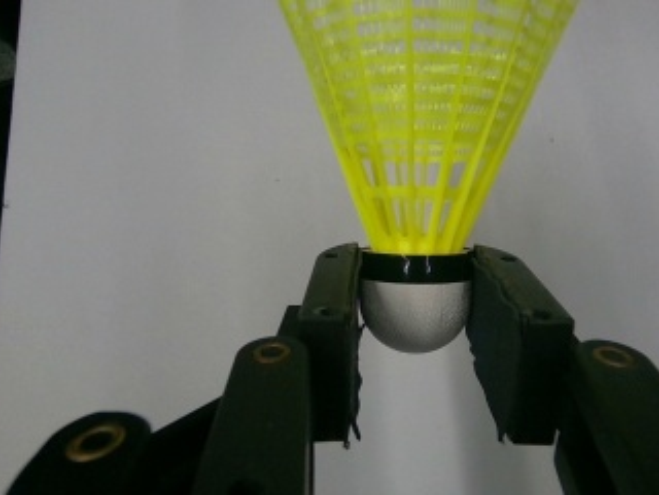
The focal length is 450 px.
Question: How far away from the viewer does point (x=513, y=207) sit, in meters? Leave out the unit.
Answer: 0.188

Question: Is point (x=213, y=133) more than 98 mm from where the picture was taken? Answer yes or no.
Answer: yes

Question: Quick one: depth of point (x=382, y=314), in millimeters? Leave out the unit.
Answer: 90

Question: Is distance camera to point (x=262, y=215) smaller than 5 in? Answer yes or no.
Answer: no

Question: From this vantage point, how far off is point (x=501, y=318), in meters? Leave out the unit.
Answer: 0.077

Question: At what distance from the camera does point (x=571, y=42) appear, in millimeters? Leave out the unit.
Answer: 205

